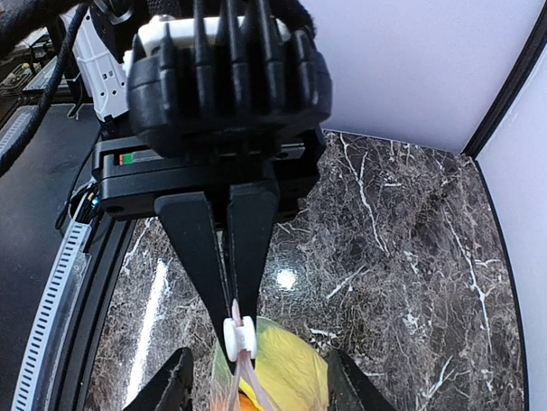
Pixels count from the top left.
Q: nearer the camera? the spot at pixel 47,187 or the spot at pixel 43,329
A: The spot at pixel 43,329, by the look of it.
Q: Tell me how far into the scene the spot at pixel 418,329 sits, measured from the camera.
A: The spot at pixel 418,329 sits about 0.418 metres away.
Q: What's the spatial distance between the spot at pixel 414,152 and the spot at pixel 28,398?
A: I get 0.861 metres.
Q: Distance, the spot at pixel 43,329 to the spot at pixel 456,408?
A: ~0.644 metres
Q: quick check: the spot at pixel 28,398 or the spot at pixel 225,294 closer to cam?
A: Pretty sure it's the spot at pixel 225,294.
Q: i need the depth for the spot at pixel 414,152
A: About 0.638 metres from the camera.
